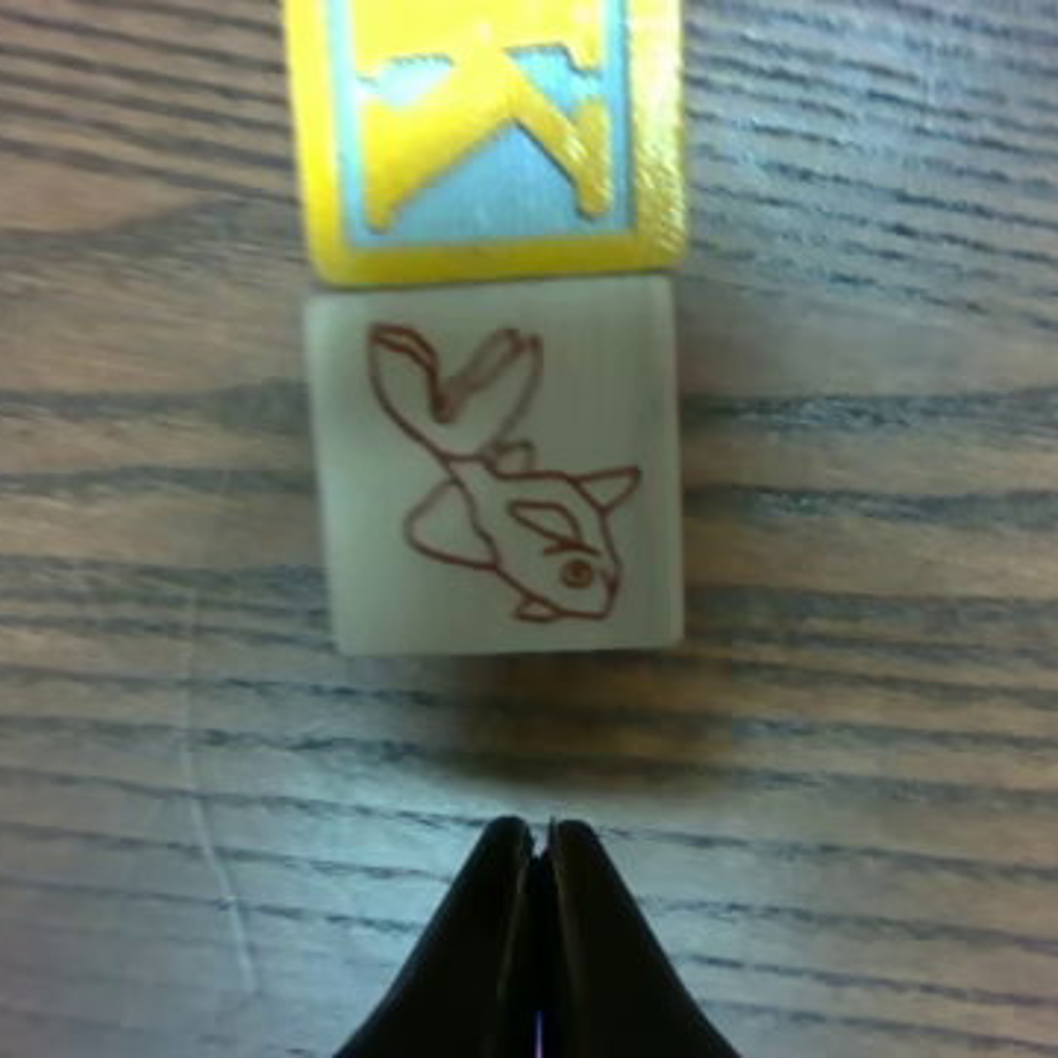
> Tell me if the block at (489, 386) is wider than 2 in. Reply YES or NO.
NO
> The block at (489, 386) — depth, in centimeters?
7.6
